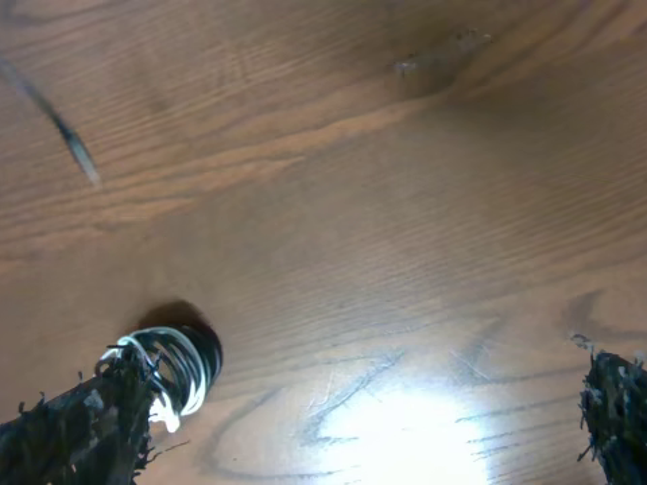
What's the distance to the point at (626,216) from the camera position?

The point at (626,216) sits 32.2 centimetres from the camera.

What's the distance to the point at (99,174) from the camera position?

The point at (99,174) sits 42.6 centimetres from the camera.

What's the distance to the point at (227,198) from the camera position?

The point at (227,198) sits 39.6 centimetres from the camera.

